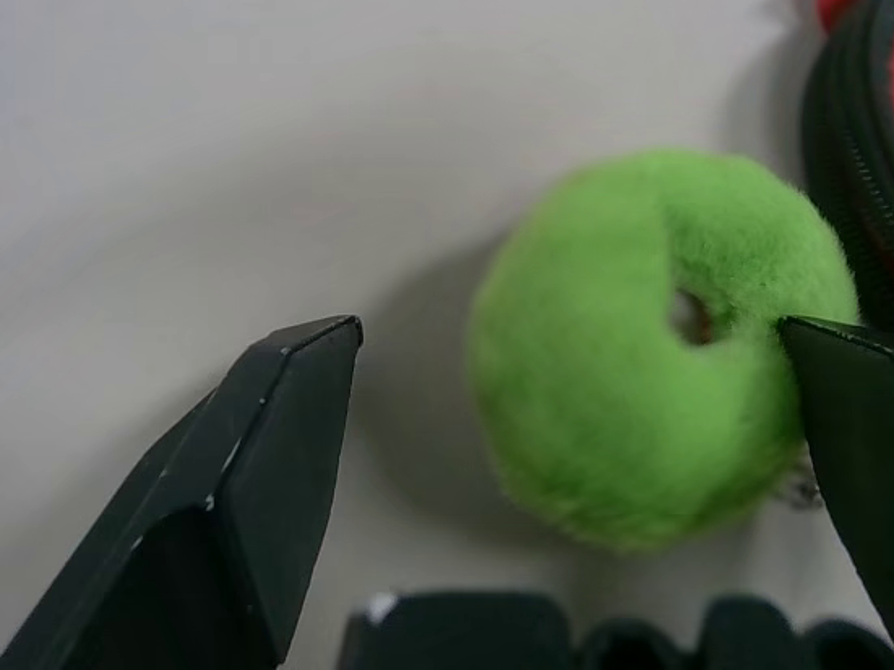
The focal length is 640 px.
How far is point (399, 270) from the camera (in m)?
0.113
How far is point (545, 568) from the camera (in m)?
0.095
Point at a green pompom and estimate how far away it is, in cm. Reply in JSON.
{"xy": [636, 435], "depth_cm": 8.2}
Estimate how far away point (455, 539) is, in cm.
9.4
